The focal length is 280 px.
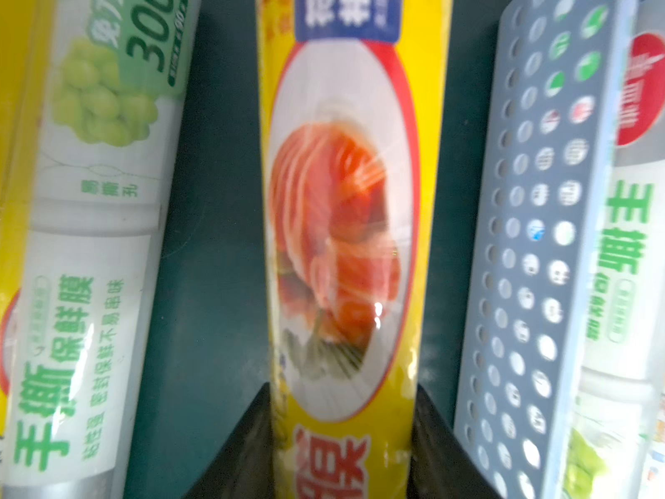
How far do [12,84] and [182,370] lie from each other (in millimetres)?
146

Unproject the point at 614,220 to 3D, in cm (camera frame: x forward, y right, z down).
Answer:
(13.8, 14.5, -1.4)

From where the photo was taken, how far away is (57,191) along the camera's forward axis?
0.372ft

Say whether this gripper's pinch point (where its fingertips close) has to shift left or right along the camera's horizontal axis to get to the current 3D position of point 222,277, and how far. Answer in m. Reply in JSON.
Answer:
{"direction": "left", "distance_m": 0.067}

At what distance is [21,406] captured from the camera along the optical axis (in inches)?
4.84

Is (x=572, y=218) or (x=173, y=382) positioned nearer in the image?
(x=572, y=218)

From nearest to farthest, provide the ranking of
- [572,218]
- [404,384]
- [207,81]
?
[404,384] → [572,218] → [207,81]

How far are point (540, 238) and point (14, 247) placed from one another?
22.1 cm

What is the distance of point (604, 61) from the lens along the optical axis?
9.1 cm

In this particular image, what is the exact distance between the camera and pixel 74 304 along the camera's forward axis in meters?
0.12

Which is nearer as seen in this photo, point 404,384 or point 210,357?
point 404,384

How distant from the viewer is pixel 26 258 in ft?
0.39

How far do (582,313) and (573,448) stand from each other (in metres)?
0.11

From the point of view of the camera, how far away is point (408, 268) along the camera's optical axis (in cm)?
5.7

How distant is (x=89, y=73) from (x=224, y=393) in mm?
163

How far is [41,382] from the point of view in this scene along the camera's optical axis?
121 mm

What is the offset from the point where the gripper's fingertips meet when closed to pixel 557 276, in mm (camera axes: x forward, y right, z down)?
(11, 85, -38)

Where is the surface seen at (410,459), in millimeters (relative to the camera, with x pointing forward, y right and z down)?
(75, 21, 52)

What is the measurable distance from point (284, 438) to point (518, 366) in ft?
0.38

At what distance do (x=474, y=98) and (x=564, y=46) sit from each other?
0.06 metres

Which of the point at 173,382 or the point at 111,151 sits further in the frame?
the point at 173,382

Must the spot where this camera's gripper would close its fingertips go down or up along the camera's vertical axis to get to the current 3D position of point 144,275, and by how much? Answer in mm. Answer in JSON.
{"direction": "up", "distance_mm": 37}

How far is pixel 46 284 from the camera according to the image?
0.12 metres

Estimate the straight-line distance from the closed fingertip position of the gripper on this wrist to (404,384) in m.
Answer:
0.04

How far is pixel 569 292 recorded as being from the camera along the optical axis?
0.330 ft

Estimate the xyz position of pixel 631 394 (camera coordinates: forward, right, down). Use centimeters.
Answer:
(14.0, 15.3, 6.9)

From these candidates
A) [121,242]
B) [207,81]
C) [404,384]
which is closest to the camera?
[404,384]
